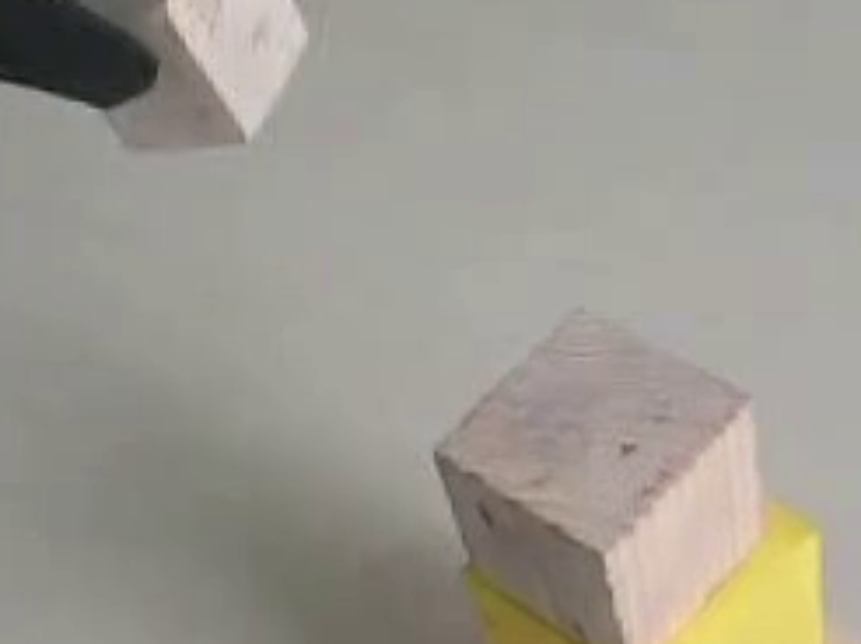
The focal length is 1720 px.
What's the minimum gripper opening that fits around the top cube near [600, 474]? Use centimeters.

6.6 centimeters

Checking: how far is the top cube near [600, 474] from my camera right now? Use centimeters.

36.0 centimeters

